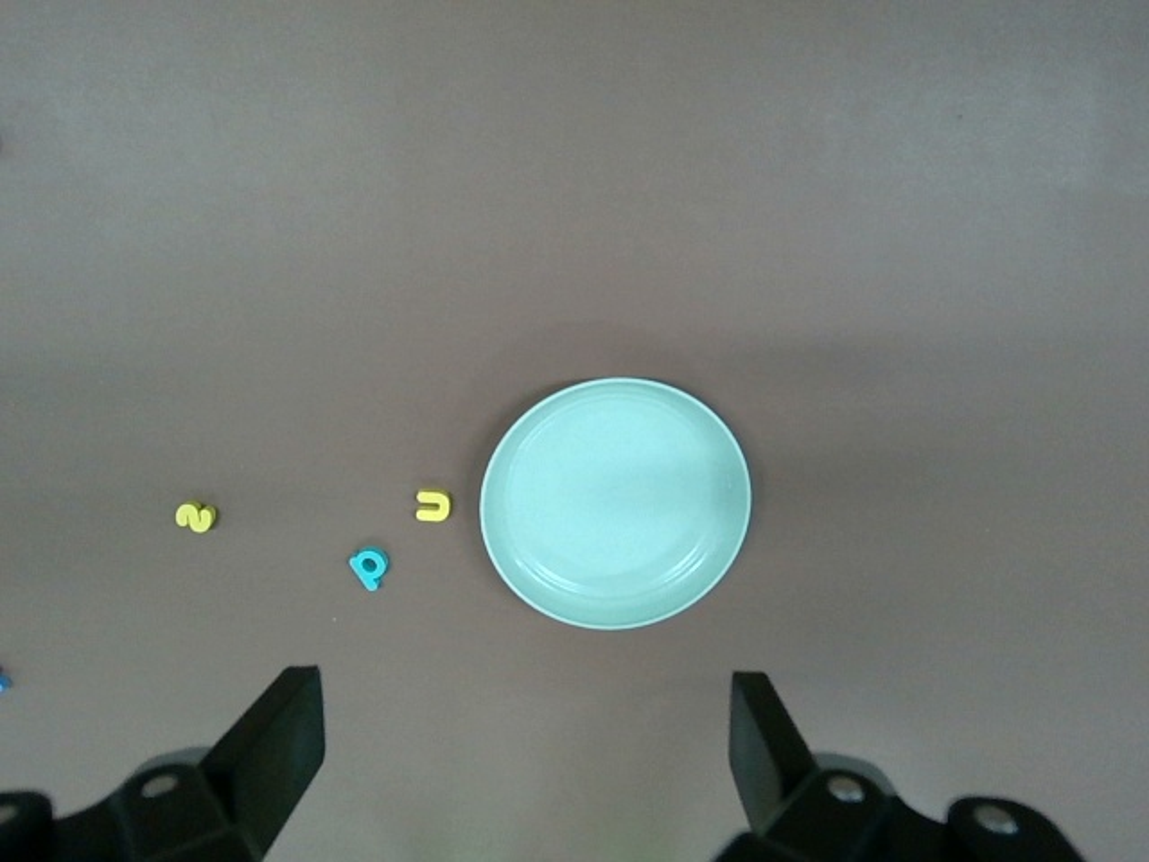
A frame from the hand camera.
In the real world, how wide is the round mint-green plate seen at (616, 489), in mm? approx. 197 mm
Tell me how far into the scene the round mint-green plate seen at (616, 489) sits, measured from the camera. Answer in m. approx. 0.525 m
